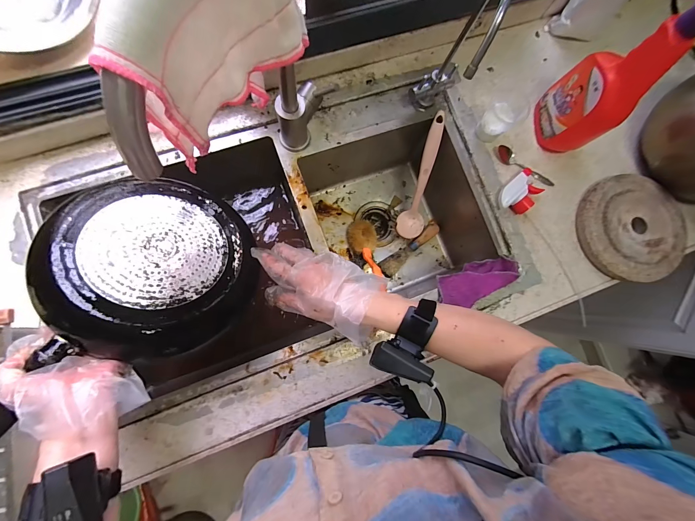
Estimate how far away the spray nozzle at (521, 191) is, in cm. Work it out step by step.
Edge pixels: (500, 206), (533, 177)
True span across the view: about 8.2 cm
Span in the image = sqrt((533 - 500)^2 + (206 - 177)^2) = 44 px
Focal length: about 300 px
Distance = focal length * true span / span in the image = 300 * 8.2 / 44 = 55.9 cm
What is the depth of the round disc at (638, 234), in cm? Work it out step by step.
Edge pixels: (575, 228), (687, 228)
True span across the view: about 22.0 cm
Span in the image = 687 - 575 = 112 px
Distance = focal length * true span / span in the image = 300 * 22.0 / 112 = 58.9 cm
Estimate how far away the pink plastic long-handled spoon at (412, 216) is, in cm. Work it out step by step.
Edge pixels: (444, 113), (400, 236)
True span across the view: about 28.4 cm
Span in the image = sqrt((444 - 400)^2 + (236 - 113)^2) = 131 px
Distance = focal length * true span / span in the image = 300 * 28.4 / 131 = 65.0 cm
